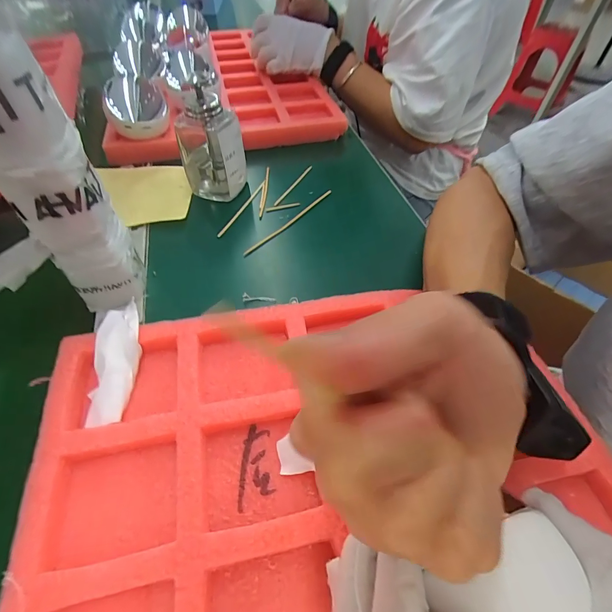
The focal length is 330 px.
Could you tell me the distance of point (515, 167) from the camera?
0.273 meters

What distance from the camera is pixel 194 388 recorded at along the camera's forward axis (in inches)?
8.65

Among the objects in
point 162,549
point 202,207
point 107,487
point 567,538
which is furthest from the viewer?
point 202,207

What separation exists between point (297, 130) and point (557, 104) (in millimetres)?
2317

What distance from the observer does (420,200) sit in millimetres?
744

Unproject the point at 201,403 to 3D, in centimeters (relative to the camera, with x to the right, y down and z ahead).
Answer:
(-6.7, 6.2, 21.3)

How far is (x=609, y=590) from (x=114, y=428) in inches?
9.49

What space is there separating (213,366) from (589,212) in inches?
11.82

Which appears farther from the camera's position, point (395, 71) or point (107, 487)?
point (395, 71)

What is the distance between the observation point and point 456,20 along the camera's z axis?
1.502ft

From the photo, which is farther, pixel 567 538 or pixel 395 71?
pixel 395 71

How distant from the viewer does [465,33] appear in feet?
1.532

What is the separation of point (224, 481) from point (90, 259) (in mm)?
189

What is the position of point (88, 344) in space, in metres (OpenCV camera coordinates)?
(-0.152, 0.027, 0.234)

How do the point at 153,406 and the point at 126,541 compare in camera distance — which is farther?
the point at 153,406

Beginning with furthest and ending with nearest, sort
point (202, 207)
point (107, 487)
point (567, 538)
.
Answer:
point (202, 207) > point (107, 487) > point (567, 538)

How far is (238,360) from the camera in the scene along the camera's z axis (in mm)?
249

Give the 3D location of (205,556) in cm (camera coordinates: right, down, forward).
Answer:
(-5.0, 12.4, 16.6)

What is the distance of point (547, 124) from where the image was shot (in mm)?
261

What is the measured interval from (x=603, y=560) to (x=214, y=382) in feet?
0.700

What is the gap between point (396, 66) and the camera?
0.528m

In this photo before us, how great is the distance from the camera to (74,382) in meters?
0.220

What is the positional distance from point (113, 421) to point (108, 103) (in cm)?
38.1
